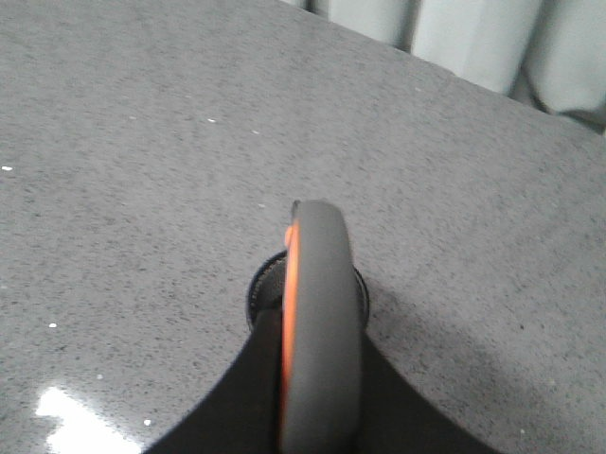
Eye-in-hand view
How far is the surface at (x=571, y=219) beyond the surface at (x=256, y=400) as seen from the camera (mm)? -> 402
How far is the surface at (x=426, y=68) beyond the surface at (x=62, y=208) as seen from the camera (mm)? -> 100
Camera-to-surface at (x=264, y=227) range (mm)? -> 466
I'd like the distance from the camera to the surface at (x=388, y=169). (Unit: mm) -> 501
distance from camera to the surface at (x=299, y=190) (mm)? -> 487
